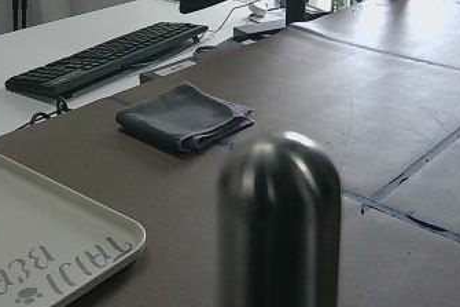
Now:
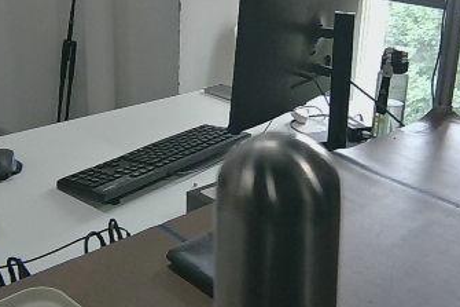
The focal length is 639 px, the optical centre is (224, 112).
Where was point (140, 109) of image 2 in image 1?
[92, 15]
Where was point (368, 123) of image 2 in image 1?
[327, 8]
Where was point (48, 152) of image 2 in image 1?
out of view
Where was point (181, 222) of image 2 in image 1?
[132, 92]
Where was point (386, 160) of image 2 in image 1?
[344, 29]
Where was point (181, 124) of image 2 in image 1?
[136, 24]
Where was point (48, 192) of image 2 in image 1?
out of view
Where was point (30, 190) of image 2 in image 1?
out of view
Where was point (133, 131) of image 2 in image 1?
[85, 34]
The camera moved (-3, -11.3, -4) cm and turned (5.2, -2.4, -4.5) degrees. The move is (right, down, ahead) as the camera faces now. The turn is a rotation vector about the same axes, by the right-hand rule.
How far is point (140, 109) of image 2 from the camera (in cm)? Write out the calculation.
In image 1: (92, 15)
Lens distortion: small
Corrected for the turn = (92, 15) rotated by (-5.2, 2.4, 4.5) degrees = (126, 65)
Disparity in y = 65 - 109 = -44 px
Pixels from centre = 65 - 112 = -47 px
Depth = (focal length × move down - pixels from centre × move ahead) / disparity = (639 × (-11.3) - (-47) × (-4)) / (-44) = (-7220.7 - 188) / (-44) = -7408.7 / (-44) = 168.4 cm
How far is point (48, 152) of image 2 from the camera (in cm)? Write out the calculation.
In image 1: out of view, so can't triangulate
Depth by eye ≈ 140.5 cm
